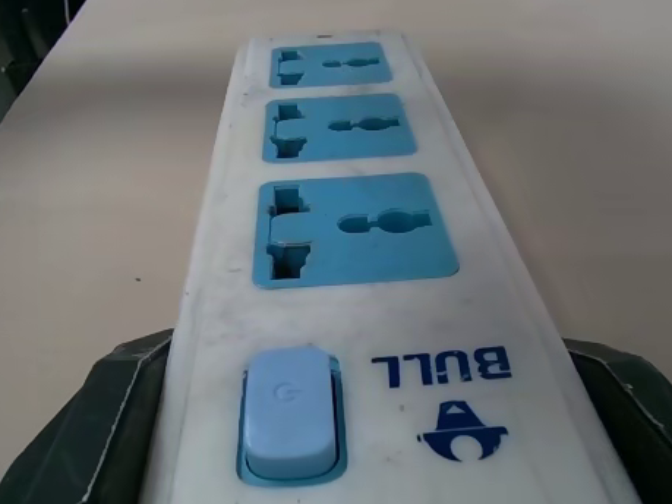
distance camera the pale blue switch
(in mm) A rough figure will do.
67 mm
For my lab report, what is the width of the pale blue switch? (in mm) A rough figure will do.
11 mm
